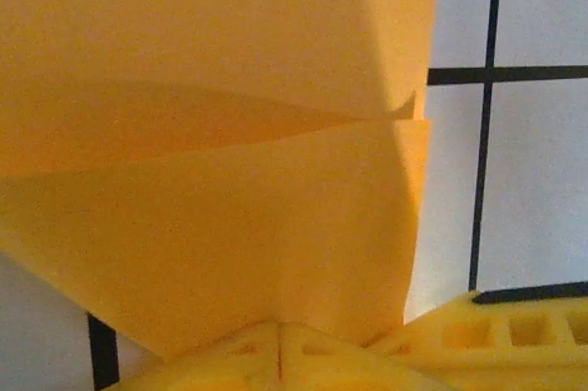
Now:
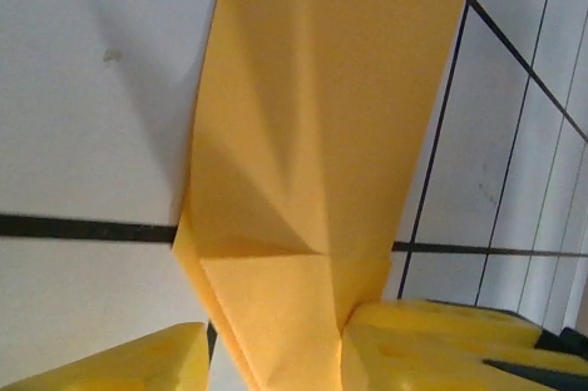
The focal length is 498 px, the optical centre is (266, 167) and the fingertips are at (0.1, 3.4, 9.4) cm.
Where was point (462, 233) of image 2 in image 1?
[581, 46]
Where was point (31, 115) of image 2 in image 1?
out of view
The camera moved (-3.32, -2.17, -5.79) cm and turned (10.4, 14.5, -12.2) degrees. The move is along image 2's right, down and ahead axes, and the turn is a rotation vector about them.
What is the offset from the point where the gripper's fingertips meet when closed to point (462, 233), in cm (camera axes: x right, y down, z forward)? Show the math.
Same point in image 1: (581, 46)
Lens distortion: small
Corrected for the turn = (581, 46) rotated by (-10.4, -14.5, 12.2) degrees = (430, 194)
Disparity in y = 194 - 233 = -39 px
Pixels from centre = 194 - 167 = 27 px
Depth = (focal length × move down - pixels from centre × move ahead) / disparity = (498 × (-2.17) - 27 × (-5.79)) / (-39) = (-1080.66 - (-156.33)) / (-39) = -924.33 / (-39) = 23.7 cm
Right of the camera = (x - centre x) × depth / focal length = (462 - 266) × 23.7 / 498 = 9.3 cm
Down from the camera = (y - centre y) × depth / focal length = (233 - 167) × 23.7 / 498 = 3.1 cm
Offset = (right, down, depth) - fingertips = (9.3, 3.1, 23.7) - (0.1, 3.4, 9.4) = (9.2, -0.3, 14.3) cm
Between the fingers? no
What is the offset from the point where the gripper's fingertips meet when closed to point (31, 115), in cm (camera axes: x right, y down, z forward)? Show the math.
Same point in image 1: out of view, so can't triangulate
Depth by eye ≈ 7.9 cm
Right of the camera = (x - centre x) × depth / focal length = (31 - 266) × 7.9 / 498 = -3.7 cm
Down from the camera = (y - centre y) × depth / focal length = (115 - 167) × 7.9 / 498 = -0.8 cm
Offset = (right, down, depth) - fingertips = (-3.7, -0.8, 7.9) - (0.1, 3.4, 9.4) = (-3.8, -4.2, -1.5) cm
Between the fingers? no
